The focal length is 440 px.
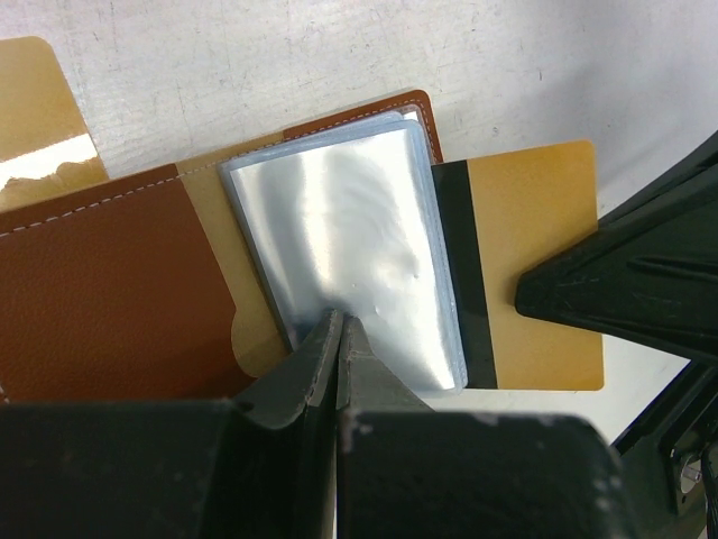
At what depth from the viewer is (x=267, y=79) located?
5.35 inches

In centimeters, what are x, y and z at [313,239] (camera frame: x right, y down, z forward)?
(-1.4, -1.1, 13.9)

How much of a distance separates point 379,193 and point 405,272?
0.027m

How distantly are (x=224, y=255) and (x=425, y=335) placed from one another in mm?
72

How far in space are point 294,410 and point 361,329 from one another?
0.058m

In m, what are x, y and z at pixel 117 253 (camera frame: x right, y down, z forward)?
(-0.057, -0.005, 0.104)

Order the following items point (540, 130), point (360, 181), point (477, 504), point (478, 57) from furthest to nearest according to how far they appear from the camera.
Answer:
point (540, 130)
point (478, 57)
point (360, 181)
point (477, 504)

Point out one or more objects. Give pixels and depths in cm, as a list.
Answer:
- gold credit card [539,258]: 13.9 cm
- card holder [112,292]: 10.4 cm

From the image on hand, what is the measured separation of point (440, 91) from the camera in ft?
0.556

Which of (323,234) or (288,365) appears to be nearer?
(288,365)

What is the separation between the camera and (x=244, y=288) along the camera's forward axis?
0.138 metres

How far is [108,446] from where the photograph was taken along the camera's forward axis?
0.103 feet

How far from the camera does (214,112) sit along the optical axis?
12.9 cm

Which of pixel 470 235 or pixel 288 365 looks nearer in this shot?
pixel 288 365

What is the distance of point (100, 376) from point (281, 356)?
0.056m

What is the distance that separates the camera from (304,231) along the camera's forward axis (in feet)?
0.451

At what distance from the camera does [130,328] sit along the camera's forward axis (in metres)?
0.107

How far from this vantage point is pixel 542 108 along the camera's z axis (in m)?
0.199
